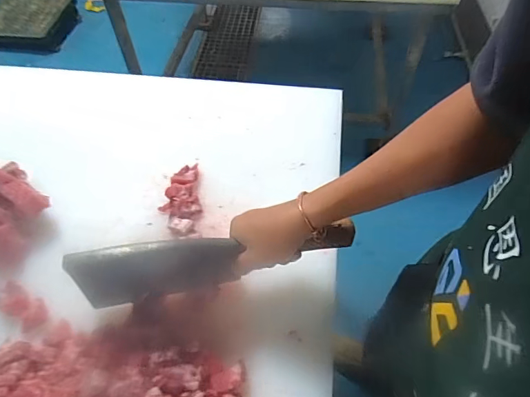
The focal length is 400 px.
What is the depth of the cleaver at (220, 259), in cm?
49.7
